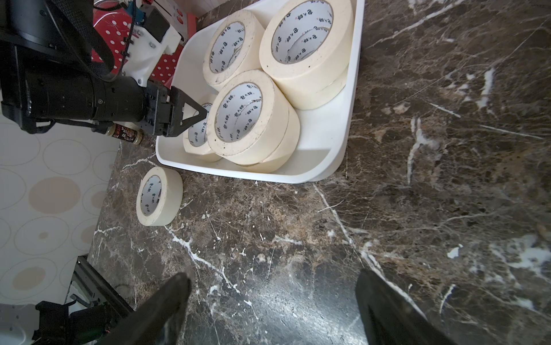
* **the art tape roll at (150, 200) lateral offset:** left by 29 centimeters
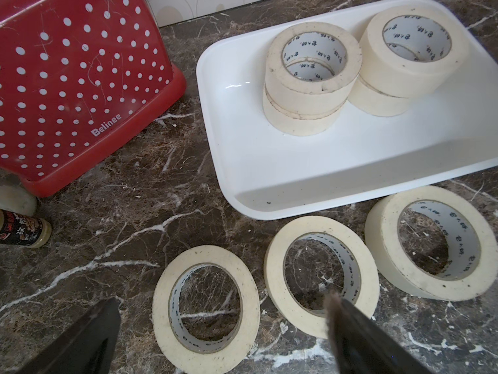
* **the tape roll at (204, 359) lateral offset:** left by 2 centimeters
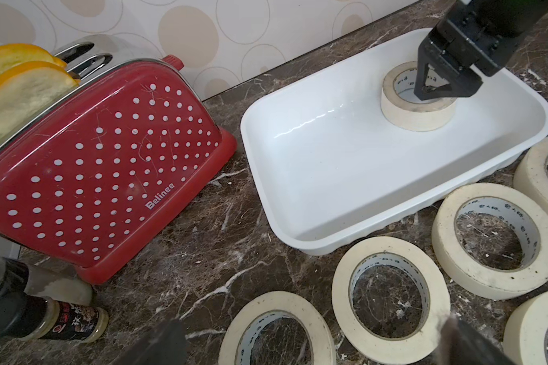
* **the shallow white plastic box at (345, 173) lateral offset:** right by 5 centimeters
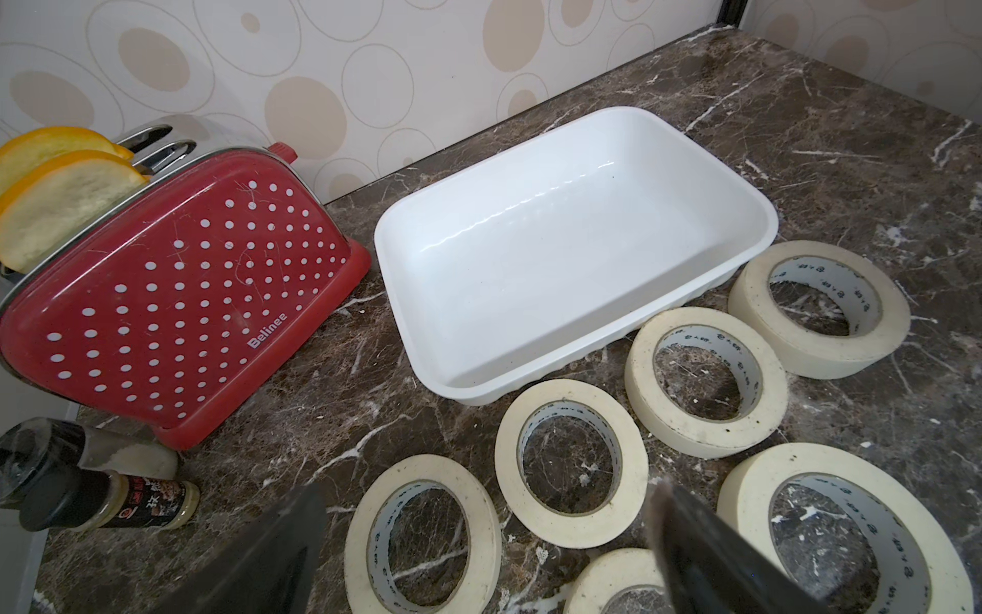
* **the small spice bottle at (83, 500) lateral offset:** left by 30 centimeters
